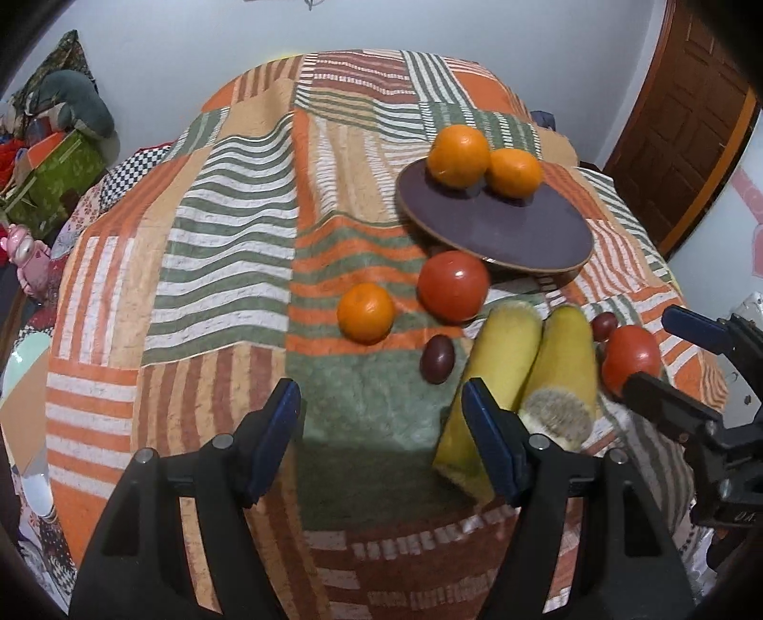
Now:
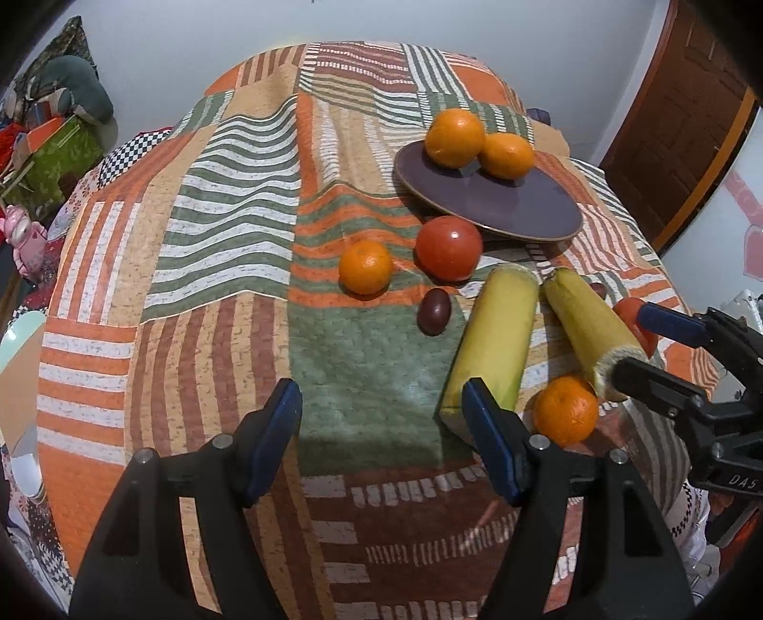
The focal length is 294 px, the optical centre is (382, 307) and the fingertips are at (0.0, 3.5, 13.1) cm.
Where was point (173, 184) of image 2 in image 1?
[167, 216]
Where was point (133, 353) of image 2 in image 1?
[136, 397]
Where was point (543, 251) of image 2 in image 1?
[553, 279]
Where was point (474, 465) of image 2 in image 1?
[473, 516]
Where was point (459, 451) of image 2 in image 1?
[459, 502]
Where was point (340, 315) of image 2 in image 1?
[340, 364]
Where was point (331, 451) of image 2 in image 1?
[332, 508]
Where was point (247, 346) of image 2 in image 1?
[246, 402]
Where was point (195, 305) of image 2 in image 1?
[194, 353]
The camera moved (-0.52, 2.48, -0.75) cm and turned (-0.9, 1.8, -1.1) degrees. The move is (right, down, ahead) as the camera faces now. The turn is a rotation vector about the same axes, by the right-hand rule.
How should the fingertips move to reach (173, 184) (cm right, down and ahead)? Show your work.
Same point in image 1: (167, 216)
Lens distortion: too large to triangulate
Depth by eye ≈ 19.9 cm
Right of the camera ≈ -18.9 cm
Down from the camera ≈ -11.2 cm
From the fingertips = (right, down, depth) − fingertips = (-18.9, -11.2, 19.9) − (0.0, 3.5, 13.1) = (-18.9, -14.7, 6.8) cm
Would the fingertips close on that exact spot? no
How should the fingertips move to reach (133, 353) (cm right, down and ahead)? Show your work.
Same point in image 1: (136, 397)
Lens distortion: too large to triangulate
Depth by eye ≈ 14.2 cm
Right of the camera ≈ -16.7 cm
Down from the camera ≈ 3.0 cm
From the fingertips = (right, down, depth) − fingertips = (-16.7, 3.0, 14.2) − (0.0, 3.5, 13.1) = (-16.7, -0.5, 1.1) cm
Would the fingertips close on that exact spot? no
